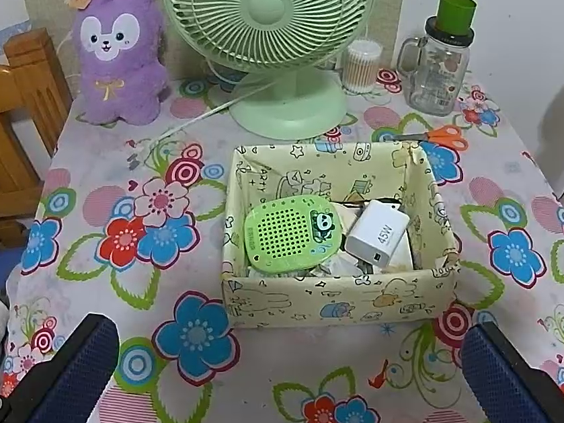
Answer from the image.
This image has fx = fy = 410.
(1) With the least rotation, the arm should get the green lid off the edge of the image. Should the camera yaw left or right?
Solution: left
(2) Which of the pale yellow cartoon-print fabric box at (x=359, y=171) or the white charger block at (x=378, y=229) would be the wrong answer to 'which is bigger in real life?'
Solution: the white charger block
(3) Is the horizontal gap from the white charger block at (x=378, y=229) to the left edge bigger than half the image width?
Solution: yes
